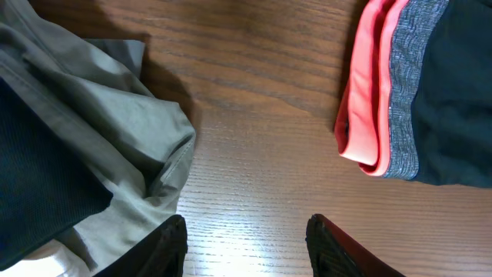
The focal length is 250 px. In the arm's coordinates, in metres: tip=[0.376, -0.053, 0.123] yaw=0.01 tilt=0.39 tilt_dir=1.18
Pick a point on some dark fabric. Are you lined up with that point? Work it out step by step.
Dark fabric: pixel (54, 193)
Going straight down, the gripper lands at: (222, 162)
Gap right in the picture ≈ -0.086 m
Gap up in the picture ≈ 0.005 m, after correcting for the viewing angle (in raw pixels, the point is below the landing spot)
Picture right, in the arm's axes = (cos(yaw), sin(yaw)) = (cos(0.01), sin(0.01)) = (1.000, 0.010)
Picture up, in the arm's axes = (-sin(yaw), cos(yaw)) = (-0.010, 1.000)
Move = gap right * picture right + gap up * picture up = -0.086 * (1.000, 0.010) + 0.005 * (-0.010, 1.000) = (-0.086, 0.004) m
New position = tip + move = (0.376, -0.053) + (-0.086, 0.004) = (0.290, -0.049) m
Length of the move = sqrt((-0.086)^2 + 0.004^2) = 0.086 m
Lined up (within 0.02 m)? 0.086 >= 0.02, so no
